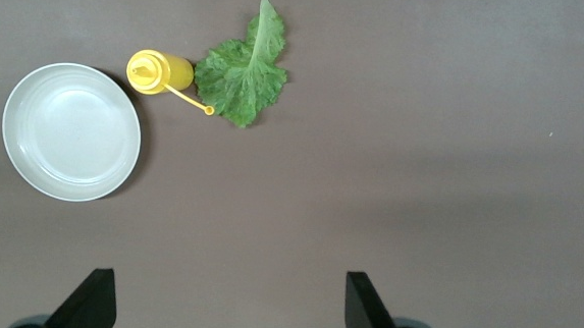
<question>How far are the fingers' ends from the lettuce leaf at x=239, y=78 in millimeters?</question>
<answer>405 mm</answer>
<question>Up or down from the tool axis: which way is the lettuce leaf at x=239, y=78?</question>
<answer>up</answer>
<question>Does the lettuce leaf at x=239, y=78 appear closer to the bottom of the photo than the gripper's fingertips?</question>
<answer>no</answer>
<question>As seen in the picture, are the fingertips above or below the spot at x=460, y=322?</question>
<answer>above</answer>
